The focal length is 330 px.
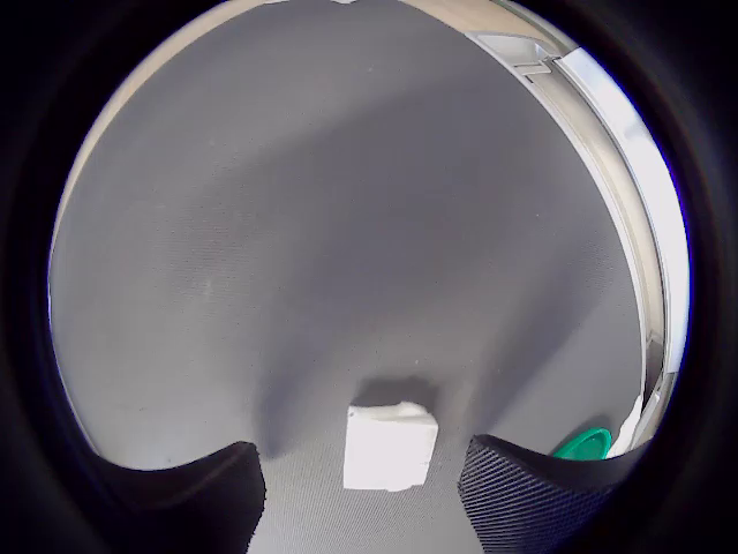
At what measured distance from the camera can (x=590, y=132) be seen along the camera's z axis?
129mm

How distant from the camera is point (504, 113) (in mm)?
92

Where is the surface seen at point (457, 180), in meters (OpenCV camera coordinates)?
(0.025, -0.031, 0.090)

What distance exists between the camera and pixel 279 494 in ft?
0.277

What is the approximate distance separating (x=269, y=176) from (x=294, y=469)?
91 mm

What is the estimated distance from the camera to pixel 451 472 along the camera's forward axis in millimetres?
89

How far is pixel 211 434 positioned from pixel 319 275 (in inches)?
2.60

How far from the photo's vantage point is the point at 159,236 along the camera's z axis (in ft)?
0.268

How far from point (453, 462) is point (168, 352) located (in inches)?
3.96

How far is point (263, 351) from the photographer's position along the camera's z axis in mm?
85

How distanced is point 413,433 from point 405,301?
36 mm

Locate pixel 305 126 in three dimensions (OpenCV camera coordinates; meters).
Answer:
(-0.021, -0.049, 0.086)

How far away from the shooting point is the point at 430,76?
9.0 centimetres

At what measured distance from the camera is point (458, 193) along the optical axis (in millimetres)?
90

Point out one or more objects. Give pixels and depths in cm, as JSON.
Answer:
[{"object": "green lid", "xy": [582, 443], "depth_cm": 9.2}, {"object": "white terminal", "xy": [390, 446], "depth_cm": 7.6}]
